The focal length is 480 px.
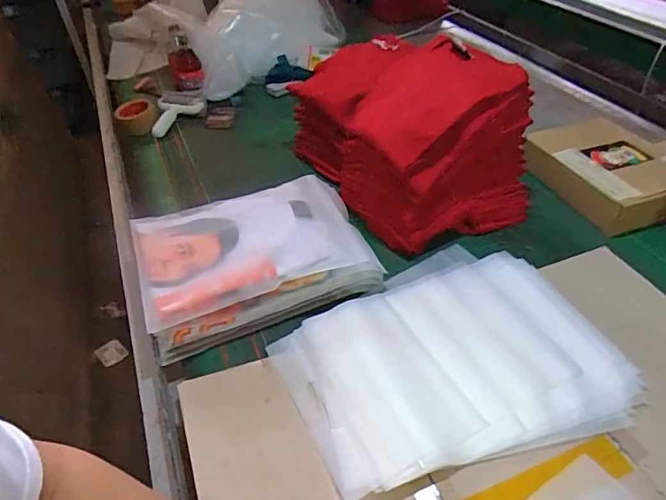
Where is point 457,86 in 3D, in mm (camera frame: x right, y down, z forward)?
(206, -271, 802)

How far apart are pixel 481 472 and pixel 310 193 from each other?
495mm

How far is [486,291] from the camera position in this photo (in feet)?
2.437

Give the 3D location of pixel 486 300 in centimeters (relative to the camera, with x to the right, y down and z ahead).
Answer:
(23.1, 7.7, 73.1)

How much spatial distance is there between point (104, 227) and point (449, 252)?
2.511 ft

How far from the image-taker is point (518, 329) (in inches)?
27.39

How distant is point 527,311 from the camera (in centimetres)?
72.4

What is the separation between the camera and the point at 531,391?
63.5 centimetres

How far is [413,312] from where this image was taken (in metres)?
0.714

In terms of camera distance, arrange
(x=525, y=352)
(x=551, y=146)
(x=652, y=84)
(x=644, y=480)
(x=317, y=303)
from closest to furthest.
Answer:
(x=644, y=480), (x=525, y=352), (x=317, y=303), (x=551, y=146), (x=652, y=84)

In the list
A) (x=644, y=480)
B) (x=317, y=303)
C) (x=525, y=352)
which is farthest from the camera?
(x=317, y=303)

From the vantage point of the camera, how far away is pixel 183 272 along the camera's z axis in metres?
0.727

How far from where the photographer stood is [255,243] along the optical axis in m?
0.746

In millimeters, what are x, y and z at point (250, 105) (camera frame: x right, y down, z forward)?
(-221, -388, 1301)

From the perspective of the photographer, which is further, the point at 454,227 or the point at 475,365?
the point at 454,227

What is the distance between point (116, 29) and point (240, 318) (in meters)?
1.427

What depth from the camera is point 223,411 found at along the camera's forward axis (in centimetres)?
64.1

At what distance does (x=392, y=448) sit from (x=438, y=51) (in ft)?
2.268

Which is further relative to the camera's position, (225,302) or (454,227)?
(454,227)

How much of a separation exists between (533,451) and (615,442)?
103 mm

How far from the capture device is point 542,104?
1.402 meters

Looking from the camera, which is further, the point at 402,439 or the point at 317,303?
the point at 317,303

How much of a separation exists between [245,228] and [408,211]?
29.4 centimetres
